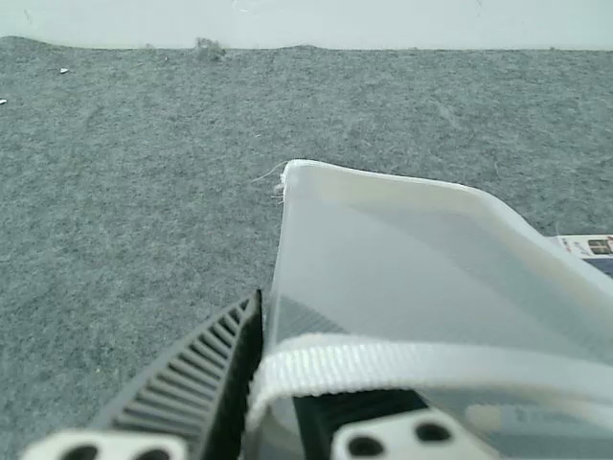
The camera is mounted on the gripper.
Question: the point at (7, 371) or the point at (196, 412) nearer to camera
Tell me briefly.
Answer: I'd say the point at (196, 412).

Question: Depth reading at the point at (265, 103)? Tell me briefly.
Answer: That's 38.3 centimetres.

Question: Under 20 centimetres from the camera, the point at (22, 191)? Answer yes or no.
Answer: No.

Question: Is the point at (574, 43) or is the point at (504, 199) the farther one from the camera? Tell me briefly.
Answer: That's the point at (574, 43).

Question: Estimate how far from the lens the point at (181, 433) is. Tell me briefly.
Answer: Estimated at 7.7 centimetres.

